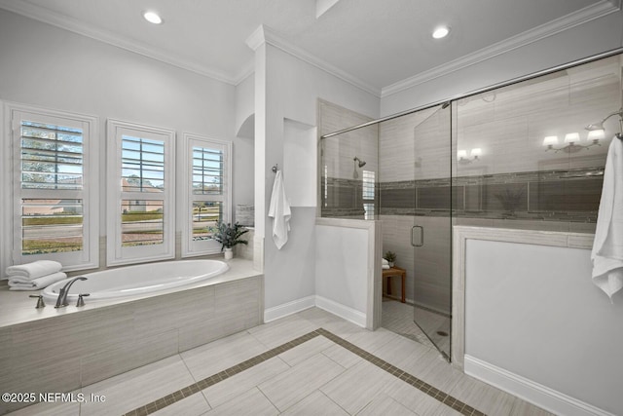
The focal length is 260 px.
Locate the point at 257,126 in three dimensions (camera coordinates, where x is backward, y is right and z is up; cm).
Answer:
(-266, -56, 85)

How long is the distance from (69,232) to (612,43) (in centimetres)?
506

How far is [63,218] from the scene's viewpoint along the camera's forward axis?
2.44 m

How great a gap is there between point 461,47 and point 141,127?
11.7ft

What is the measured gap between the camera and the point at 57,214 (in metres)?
2.41

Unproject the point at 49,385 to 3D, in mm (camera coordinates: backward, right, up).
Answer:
(-1594, -1636, -1105)

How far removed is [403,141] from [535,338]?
7.23 ft

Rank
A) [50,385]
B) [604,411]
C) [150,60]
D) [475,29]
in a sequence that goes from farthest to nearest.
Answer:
[150,60] > [475,29] > [50,385] > [604,411]

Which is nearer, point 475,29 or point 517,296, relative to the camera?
point 517,296

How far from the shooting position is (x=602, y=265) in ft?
4.14

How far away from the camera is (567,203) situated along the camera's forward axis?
4.91 feet

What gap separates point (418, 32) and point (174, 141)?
2.89 meters

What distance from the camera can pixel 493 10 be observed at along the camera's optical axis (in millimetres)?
2141

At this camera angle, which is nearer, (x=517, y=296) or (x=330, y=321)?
(x=517, y=296)

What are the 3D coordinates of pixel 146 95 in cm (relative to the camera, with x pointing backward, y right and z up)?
(-289, -187, 127)

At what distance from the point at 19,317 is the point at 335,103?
3.29 m

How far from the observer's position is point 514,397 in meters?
1.58

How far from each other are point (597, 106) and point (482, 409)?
1.83m

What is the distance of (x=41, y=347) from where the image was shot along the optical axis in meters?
1.58

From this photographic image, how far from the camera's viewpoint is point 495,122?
6.04ft

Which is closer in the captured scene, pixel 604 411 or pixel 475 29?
pixel 604 411

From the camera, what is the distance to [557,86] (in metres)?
1.54

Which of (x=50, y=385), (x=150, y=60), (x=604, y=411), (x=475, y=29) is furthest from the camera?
(x=150, y=60)
